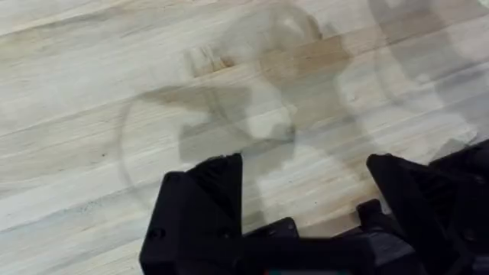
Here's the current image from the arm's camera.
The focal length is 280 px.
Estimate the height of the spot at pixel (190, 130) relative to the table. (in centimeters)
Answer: about 0.0 centimeters
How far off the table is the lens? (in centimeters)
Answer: about 47.8 centimeters
